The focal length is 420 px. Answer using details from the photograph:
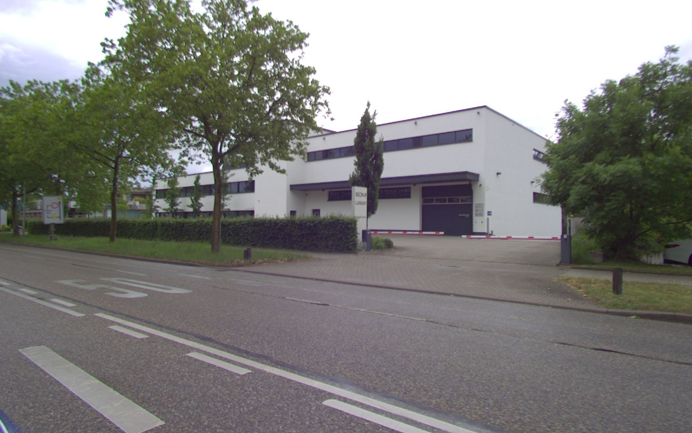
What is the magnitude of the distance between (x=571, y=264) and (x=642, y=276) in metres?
2.56

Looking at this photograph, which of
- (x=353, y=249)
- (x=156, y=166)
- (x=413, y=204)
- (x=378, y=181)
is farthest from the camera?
(x=413, y=204)

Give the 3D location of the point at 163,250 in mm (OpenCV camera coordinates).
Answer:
(-9118, 1669, 20778)

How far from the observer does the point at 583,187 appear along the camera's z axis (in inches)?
533

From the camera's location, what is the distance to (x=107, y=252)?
2225 cm

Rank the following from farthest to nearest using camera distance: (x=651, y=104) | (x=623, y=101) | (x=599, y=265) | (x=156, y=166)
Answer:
(x=156, y=166)
(x=599, y=265)
(x=623, y=101)
(x=651, y=104)

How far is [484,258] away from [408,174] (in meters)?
17.4

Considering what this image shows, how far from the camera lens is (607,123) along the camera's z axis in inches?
571

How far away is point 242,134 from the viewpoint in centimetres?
1856

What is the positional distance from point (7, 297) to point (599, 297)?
474 inches

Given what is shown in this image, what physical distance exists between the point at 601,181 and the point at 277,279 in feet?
33.6

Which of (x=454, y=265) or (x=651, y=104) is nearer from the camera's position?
(x=651, y=104)

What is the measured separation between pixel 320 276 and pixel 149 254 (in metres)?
10.9

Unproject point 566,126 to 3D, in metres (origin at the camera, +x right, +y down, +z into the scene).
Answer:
(8.69, -3.46, 16.86)

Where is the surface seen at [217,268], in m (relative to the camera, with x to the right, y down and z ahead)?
(-4.85, 1.89, 15.72)

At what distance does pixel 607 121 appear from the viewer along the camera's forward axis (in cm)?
1450

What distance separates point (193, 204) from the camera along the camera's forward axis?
51.2m

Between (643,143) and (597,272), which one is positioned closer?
(597,272)

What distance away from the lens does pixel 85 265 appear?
1601cm

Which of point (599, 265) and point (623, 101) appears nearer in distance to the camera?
point (623, 101)

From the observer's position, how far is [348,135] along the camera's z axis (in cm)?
3832

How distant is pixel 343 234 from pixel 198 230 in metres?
11.7

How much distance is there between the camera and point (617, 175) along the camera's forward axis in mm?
12260
